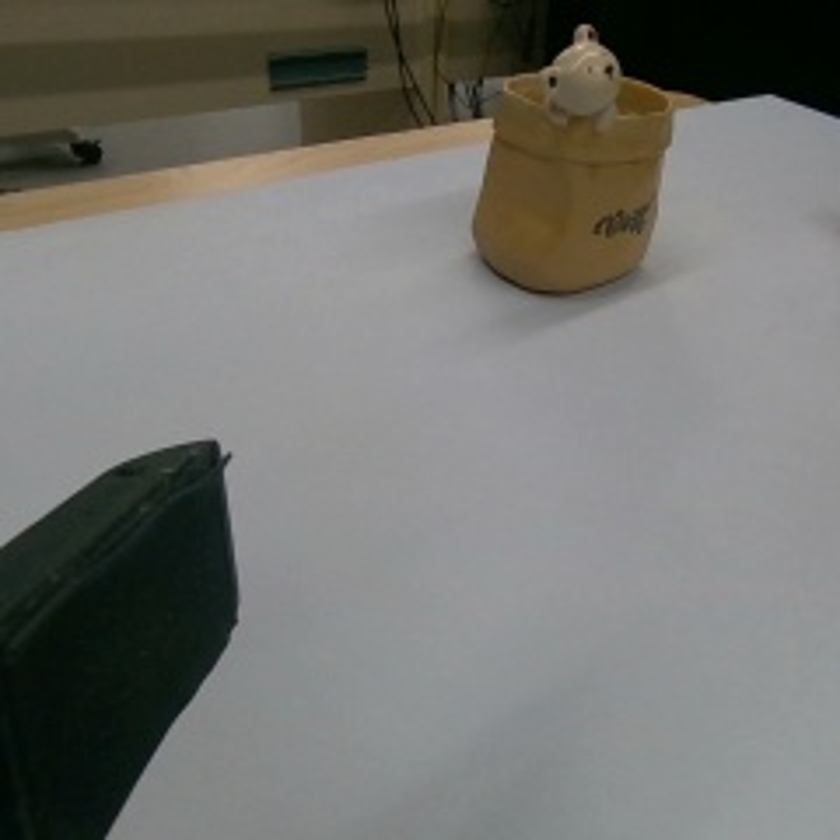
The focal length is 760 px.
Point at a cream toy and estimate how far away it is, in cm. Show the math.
Location: (582, 78)
Endpoints: (540, 70), (617, 82)
Size in the image = sqrt((617 - 540)^2 + (82 - 70)^2) = 78 px
Real size: about 2.9 cm
Distance from the camera = focal length * real size / size in the image = 760 * 2.9 / 78 = 28.3 cm
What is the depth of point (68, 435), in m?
0.236
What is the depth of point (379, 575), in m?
0.205
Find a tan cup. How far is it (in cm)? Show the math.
Location: (572, 180)
Endpoints: (548, 293), (585, 119)
Size in the image = sqrt((585 - 548)^2 + (293 - 119)^2) = 178 px
Real size: about 7.4 cm
Distance from the camera = focal length * real size / size in the image = 760 * 7.4 / 178 = 31.6 cm
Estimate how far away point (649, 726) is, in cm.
17.7
